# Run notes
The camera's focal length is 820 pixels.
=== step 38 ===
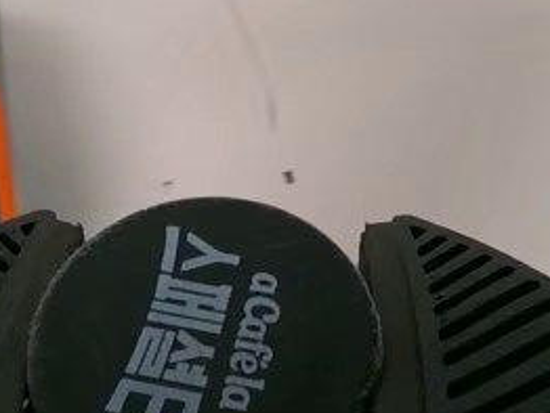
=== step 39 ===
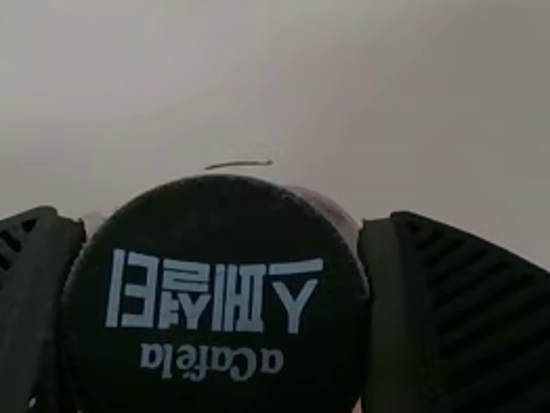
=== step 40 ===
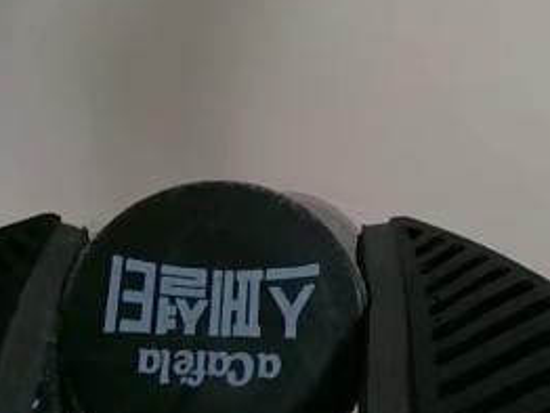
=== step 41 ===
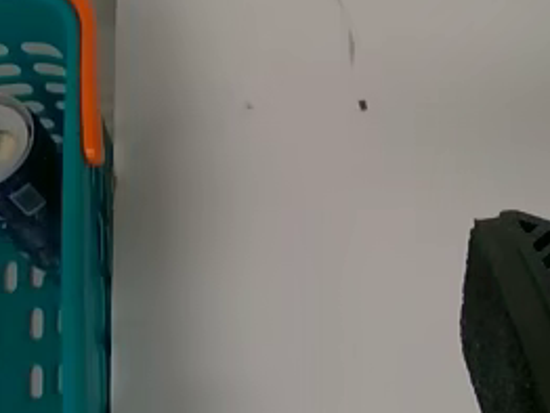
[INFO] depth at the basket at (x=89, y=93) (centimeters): 35.5
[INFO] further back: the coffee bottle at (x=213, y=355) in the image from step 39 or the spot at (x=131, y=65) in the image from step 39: spot at (x=131, y=65) in the image from step 39
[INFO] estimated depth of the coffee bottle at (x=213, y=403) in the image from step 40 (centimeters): 10.0
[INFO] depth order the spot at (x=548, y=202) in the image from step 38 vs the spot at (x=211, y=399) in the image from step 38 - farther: spot at (x=548, y=202) in the image from step 38
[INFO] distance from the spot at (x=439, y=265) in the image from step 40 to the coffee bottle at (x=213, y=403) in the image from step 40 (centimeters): 3.6
